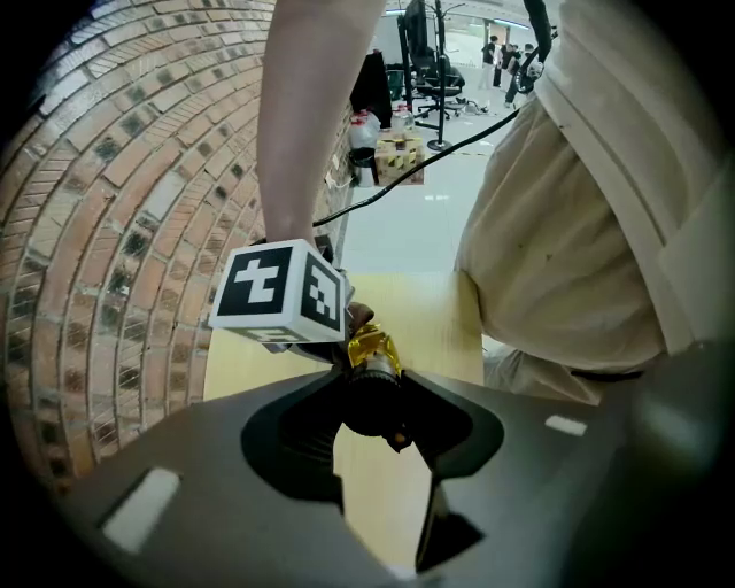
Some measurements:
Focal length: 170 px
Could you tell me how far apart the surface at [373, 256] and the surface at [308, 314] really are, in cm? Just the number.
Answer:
113
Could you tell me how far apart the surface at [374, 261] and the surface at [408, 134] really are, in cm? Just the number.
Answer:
127
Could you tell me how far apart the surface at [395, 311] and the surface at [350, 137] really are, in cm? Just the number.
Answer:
179
